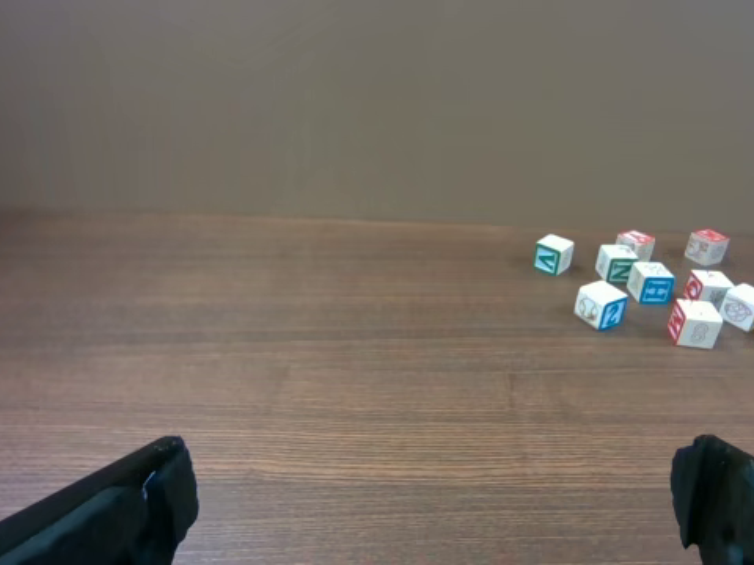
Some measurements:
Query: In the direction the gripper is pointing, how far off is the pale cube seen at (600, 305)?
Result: About 312 mm
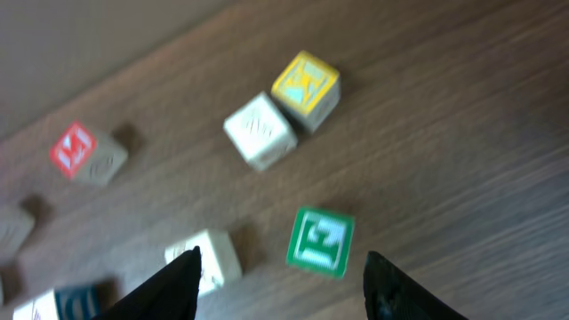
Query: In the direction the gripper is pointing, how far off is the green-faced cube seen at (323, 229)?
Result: About 48 mm
